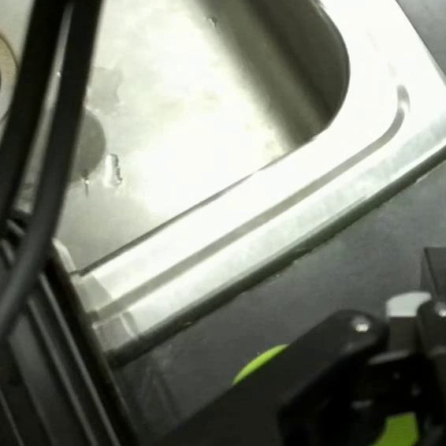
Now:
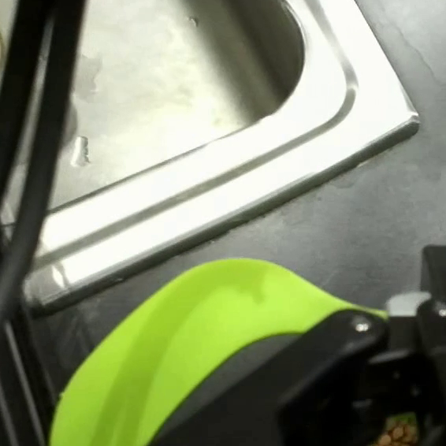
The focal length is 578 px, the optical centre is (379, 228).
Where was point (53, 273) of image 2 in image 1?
[121, 322]
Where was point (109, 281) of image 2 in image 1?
[179, 325]
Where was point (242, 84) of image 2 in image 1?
[270, 87]
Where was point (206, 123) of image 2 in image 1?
[238, 127]
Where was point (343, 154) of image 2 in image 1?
[401, 171]
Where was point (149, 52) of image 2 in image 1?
[169, 58]
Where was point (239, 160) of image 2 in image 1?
[295, 186]
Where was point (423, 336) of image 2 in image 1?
on the gripper
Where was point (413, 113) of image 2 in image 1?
out of view
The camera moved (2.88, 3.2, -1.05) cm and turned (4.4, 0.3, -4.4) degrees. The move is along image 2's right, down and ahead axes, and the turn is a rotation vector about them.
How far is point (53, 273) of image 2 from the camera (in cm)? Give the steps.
Match in image 1: (121, 322)
Lens distortion: small
Corrected for the turn = (121, 322) rotated by (-4.4, -0.3, 4.4) degrees = (105, 348)
Shift in y = 348 - 273 = 75 px
Pixels from centre = 348 - 228 = 120 px
Depth = (focal length × move down - pixels from centre × move ahead) / shift = (578 × 3.2 - 120 × (-1.05)) / 75 = (1849.6 - (-126)) / 75 = 1975.6 / 75 = 26.3 cm
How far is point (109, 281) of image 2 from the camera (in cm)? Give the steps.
Match in image 1: (179, 325)
Lens distortion: small
Corrected for the turn = (179, 325) rotated by (-4.4, -0.3, 4.4) degrees = (164, 355)
Shift in y = 355 - 281 = 74 px
Pixels from centre = 355 - 228 = 127 px
Depth = (focal length × move down - pixels from centre × move ahead) / shift = (578 × 3.2 - 127 × (-1.05)) / 74 = (1849.6 - (-133.35)) / 74 = 1982.95 / 74 = 26.8 cm
